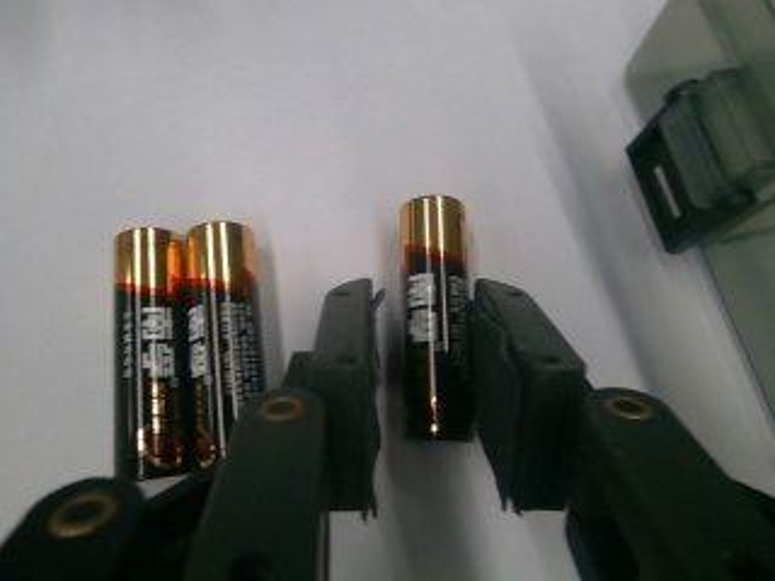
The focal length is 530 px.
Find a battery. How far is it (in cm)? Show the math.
Pixel: (432, 214)
Endpoints: (433, 194), (440, 439)
Size in the image = √((440 - 433)² + (439 - 194)²) = 245 px
True size ≈ 4.2 cm
Distance = focal length × true size / size in the image = 530 × 4.2 / 245 = 9.1 cm
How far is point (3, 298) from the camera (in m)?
0.115
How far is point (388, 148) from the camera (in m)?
0.127
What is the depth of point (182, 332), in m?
0.101
